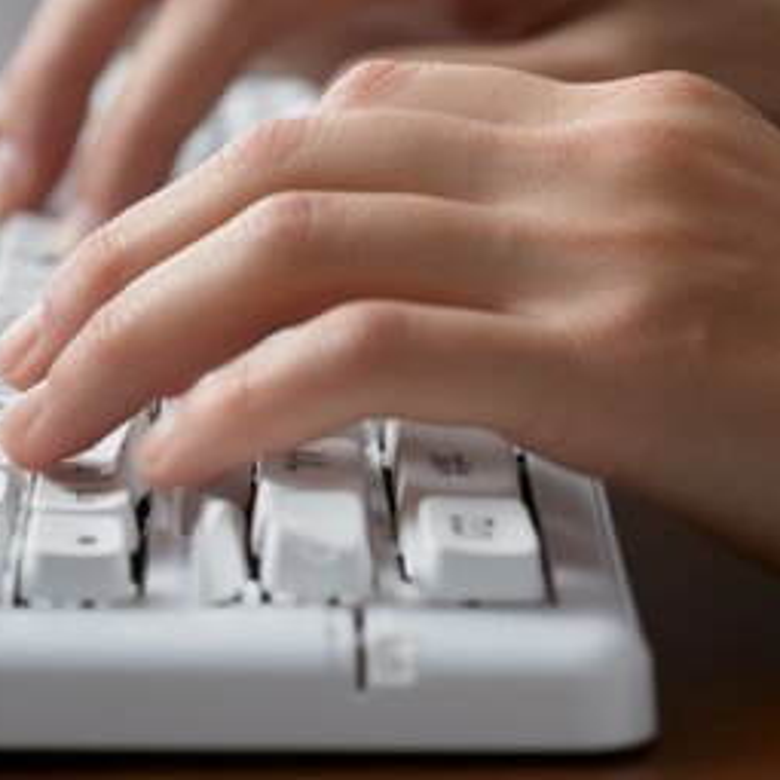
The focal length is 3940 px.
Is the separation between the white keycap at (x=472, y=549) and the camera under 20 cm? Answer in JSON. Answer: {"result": false}
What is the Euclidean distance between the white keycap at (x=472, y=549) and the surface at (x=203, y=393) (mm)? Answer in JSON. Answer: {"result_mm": 37}
